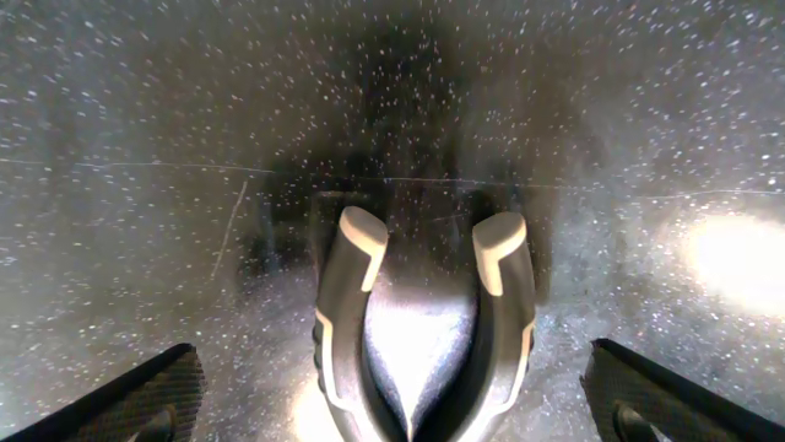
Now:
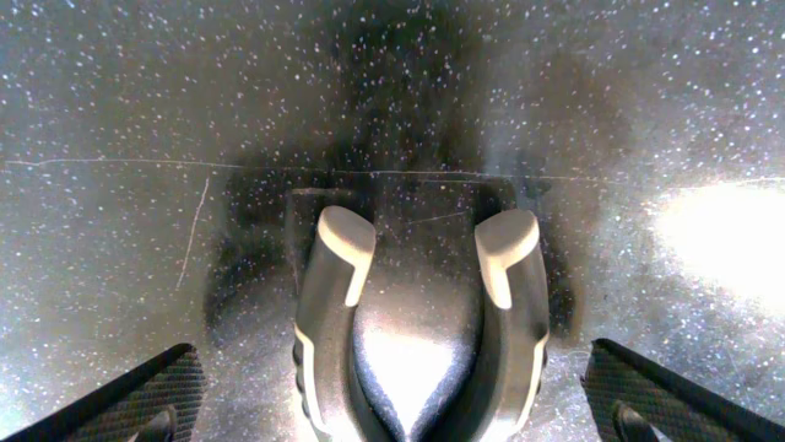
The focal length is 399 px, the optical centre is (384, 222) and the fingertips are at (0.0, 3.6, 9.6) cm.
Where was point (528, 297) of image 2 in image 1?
[517, 288]
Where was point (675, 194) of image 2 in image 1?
[643, 202]
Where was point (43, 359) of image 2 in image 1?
[88, 339]
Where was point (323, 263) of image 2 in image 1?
[342, 256]
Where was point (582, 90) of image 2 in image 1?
[562, 113]
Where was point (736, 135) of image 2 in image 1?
[692, 153]
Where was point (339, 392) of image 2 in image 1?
[352, 370]
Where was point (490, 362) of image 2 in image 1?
[484, 349]
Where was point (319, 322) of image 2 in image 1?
[337, 307]
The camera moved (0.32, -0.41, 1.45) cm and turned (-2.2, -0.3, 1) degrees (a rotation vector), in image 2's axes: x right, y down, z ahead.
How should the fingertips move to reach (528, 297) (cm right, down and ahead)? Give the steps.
Match in image 1: (517, 288)
Lens distortion: small
With the camera's turn undone = (517, 288) rotated by (2.2, 0.3, -1) degrees = (520, 270)
Parallax in y = 270 - 297 = -27 px
Pixels from centre = 270 - 222 = 48 px
Depth = (focal length × move down - pixels from centre × move ahead) / parallax = (399 × (-0.41) - 48 × 1.45) / (-27) = (-163.59 - 69.6) / (-27) = -233.19 / (-27) = 8.6 cm
Right of the camera = (x - centre x) × depth / focal length = (528 - 384) × 8.6 / 399 = 3.1 cm
Down from the camera = (y - centre y) × depth / focal length = (297 - 222) × 8.6 / 399 = 1.6 cm
Offset = (right, down, depth) - fingertips = (3.1, 1.6, 8.6) - (0.0, 3.6, 9.6) = (3.1, -2.0, -1.0) cm
Is that point where the fingertips would close? no
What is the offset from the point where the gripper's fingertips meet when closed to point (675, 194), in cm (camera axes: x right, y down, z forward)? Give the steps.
Match in image 1: (643, 202)
Lens distortion: small
With the camera's turn undone = (643, 202) rotated by (2.2, 0.3, -1) degrees = (646, 182)
Parallax in x = 646 - 675 = -29 px
Pixels from centre = 646 - 384 = 262 px
Depth = (focal length × move right - pixels from centre × move ahead) / parallax = (399 × 0.32 - 262 × 1.45) / (-29) = (127.68 - 379.9) / (-29) = -252.22 / (-29) = 8.7 cm
Right of the camera = (x - centre x) × depth / focal length = (675 - 384) × 8.7 / 399 = 6.3 cm
Down from the camera = (y - centre y) × depth / focal length = (194 - 222) × 8.7 / 399 = -0.6 cm
Offset = (right, down, depth) - fingertips = (6.3, -0.6, 8.7) - (0.0, 3.6, 9.6) = (6.3, -4.2, -0.9) cm
Is that point where the fingertips would close? no
